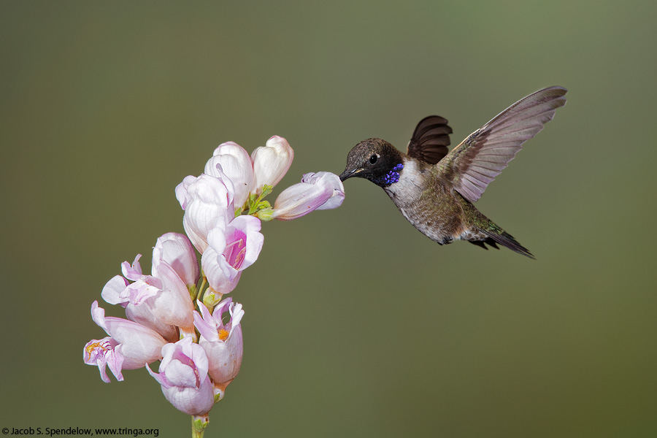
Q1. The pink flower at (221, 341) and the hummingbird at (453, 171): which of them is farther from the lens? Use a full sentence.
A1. For the pink flower at (221, 341) versus the hummingbird at (453, 171), the deeper object is the hummingbird.

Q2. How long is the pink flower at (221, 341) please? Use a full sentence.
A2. In the real world, the longest dimension of the pink flower at (221, 341) is about 2.7 cm.

